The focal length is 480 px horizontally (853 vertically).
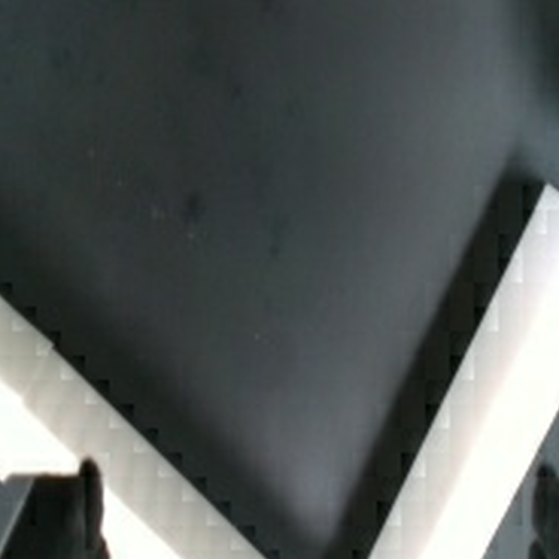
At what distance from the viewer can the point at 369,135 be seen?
19.7 cm

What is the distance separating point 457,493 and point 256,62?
0.13 meters

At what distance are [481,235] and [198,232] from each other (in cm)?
12.1

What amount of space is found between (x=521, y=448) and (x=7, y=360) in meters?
0.20

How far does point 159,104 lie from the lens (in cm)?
19.2

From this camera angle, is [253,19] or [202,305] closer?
[253,19]

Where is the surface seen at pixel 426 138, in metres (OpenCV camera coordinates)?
(0.061, -0.033, 0.198)

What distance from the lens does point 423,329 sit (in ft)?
0.70

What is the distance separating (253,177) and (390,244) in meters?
0.06

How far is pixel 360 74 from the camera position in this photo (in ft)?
0.63

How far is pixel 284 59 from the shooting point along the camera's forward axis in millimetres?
190

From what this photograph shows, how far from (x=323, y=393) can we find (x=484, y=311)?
7.4 cm

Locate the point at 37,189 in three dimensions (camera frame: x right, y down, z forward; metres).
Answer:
(-0.098, -0.021, 0.196)

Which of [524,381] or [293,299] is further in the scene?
[293,299]

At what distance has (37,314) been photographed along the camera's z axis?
0.21m

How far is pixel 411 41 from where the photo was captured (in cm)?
19.0

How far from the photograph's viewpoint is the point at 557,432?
22.5 centimetres

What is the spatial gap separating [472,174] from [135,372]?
15.2cm

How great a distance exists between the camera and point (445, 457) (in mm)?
202

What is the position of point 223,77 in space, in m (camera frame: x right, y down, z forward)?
(-0.022, -0.045, 0.191)
